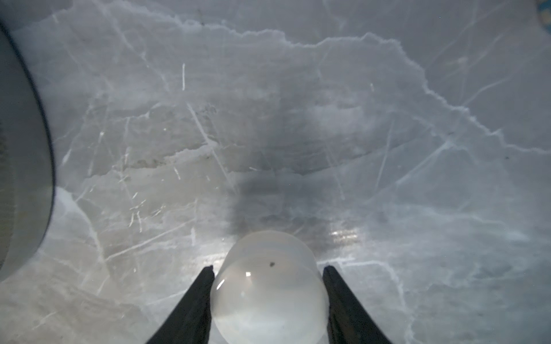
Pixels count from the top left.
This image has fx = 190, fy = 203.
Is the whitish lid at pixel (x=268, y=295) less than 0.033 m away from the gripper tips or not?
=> yes
